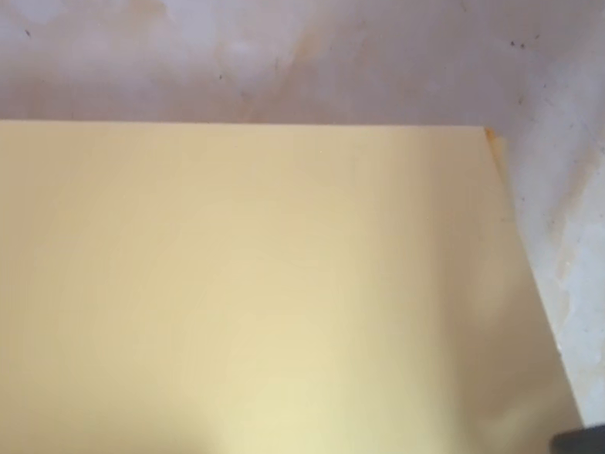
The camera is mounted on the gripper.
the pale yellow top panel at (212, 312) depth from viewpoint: 5 inches.
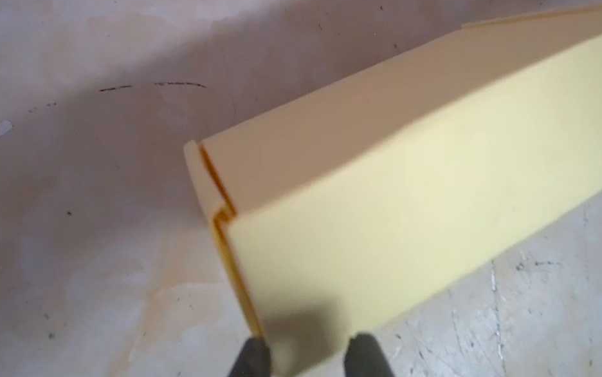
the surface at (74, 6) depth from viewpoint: 8 inches.
